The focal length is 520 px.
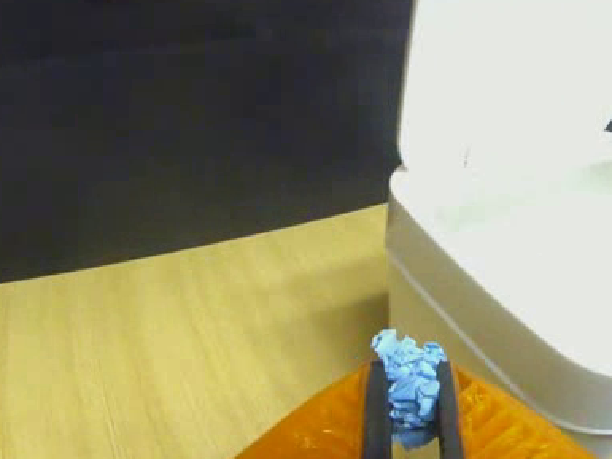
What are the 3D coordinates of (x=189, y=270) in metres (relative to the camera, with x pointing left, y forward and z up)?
(0.147, 0.630, -0.061)

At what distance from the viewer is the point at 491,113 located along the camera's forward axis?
0.910ft

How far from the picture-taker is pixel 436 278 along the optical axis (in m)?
0.243

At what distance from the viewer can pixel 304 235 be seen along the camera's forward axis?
2.257 ft

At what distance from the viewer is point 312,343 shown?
0.545m

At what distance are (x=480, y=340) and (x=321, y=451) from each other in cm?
14.1

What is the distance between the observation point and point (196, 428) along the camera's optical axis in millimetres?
452

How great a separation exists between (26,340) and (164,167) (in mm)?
283

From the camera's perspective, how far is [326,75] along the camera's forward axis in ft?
1.717

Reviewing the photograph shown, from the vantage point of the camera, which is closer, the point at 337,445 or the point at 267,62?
the point at 337,445

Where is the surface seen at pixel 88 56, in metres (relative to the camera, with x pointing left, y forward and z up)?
(0.206, 0.410, 0.166)

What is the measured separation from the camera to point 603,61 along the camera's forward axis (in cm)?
27.6

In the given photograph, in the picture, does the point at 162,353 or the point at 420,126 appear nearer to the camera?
the point at 420,126

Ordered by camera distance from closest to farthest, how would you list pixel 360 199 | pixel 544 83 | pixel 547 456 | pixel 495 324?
pixel 547 456
pixel 495 324
pixel 544 83
pixel 360 199

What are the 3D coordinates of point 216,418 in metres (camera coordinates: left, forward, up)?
(0.093, 0.464, -0.210)

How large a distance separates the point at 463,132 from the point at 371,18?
0.282 meters

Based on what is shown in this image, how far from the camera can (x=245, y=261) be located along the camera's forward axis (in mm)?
646

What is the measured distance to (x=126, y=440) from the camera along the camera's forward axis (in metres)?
0.431

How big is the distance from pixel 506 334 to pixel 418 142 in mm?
133

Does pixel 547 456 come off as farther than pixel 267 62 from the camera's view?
No

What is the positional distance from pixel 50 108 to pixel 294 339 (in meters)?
0.366

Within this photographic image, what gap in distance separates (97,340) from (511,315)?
1.570 ft

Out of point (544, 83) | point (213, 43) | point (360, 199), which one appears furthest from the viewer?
point (360, 199)
